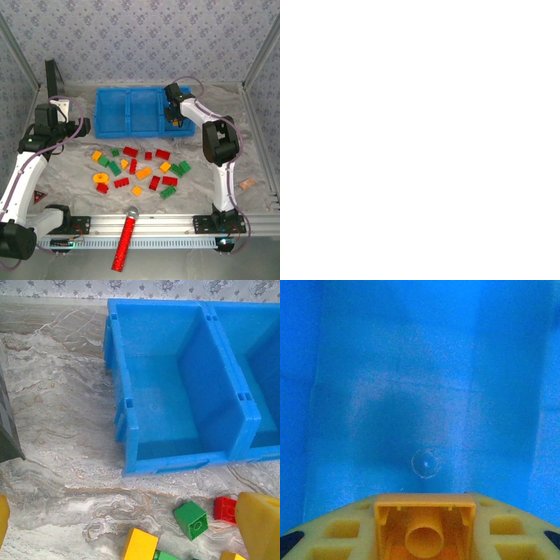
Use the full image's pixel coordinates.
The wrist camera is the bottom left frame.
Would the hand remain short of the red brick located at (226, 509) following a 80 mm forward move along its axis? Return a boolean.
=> true
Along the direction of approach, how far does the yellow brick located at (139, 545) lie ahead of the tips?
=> 11.1 cm
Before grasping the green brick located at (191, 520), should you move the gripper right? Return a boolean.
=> true
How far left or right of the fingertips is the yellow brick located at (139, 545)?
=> 2.3 cm right
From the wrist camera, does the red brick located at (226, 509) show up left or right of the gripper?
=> right
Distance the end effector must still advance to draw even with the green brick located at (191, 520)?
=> 14.1 cm
